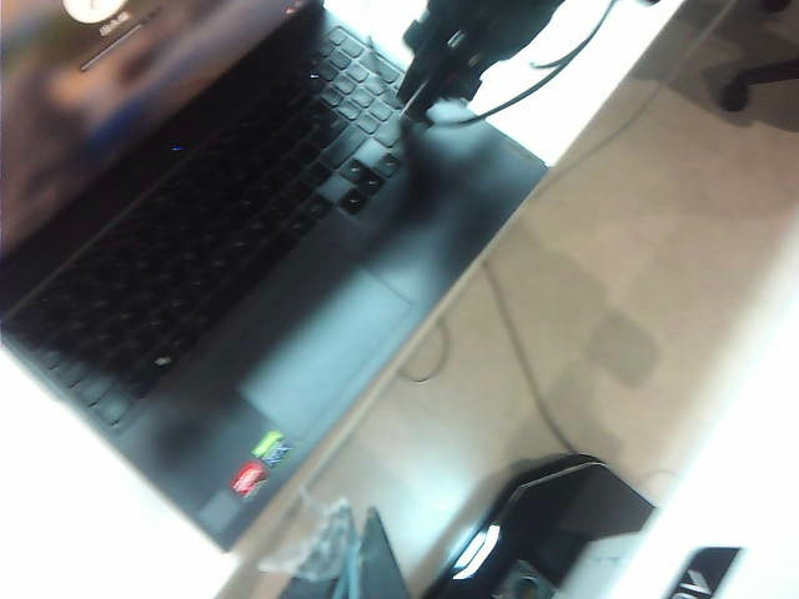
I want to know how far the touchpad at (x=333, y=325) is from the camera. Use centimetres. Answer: approximately 39.0 cm
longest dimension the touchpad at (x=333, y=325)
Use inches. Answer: approximately 4.7 in
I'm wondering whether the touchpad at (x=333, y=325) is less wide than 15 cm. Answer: yes
